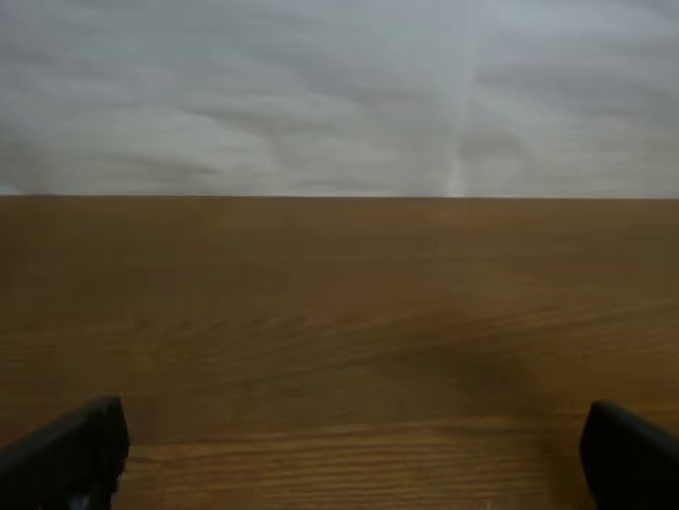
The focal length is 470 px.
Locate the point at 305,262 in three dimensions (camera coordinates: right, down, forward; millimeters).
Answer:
(-34, 7, 488)

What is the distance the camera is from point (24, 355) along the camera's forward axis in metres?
0.350

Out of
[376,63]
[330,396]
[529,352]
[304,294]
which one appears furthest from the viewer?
[376,63]

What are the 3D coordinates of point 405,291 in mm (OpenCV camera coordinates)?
(63, 35, 452)

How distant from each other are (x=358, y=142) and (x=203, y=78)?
0.203m

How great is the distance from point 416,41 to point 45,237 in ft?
1.543

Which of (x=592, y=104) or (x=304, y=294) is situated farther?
(x=592, y=104)

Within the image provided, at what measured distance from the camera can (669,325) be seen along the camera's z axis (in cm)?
42.8

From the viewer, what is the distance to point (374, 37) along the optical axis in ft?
1.827

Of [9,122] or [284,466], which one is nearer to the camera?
[284,466]

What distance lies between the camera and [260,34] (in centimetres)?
54.0

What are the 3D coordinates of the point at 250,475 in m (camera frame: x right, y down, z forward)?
(-0.052, 0.129, 0.276)

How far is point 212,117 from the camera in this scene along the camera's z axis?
0.578 m

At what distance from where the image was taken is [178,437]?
0.296 m

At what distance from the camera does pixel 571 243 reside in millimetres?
562

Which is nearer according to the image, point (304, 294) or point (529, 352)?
point (529, 352)

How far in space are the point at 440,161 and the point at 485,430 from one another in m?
0.414

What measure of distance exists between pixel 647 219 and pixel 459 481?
53.9 cm

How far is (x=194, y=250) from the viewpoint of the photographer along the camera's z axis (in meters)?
0.496

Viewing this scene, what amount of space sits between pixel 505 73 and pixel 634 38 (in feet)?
0.570

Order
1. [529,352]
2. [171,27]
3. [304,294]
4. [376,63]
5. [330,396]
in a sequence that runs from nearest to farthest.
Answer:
[330,396], [529,352], [304,294], [171,27], [376,63]

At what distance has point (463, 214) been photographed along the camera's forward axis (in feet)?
2.025

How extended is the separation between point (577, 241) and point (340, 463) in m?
0.427
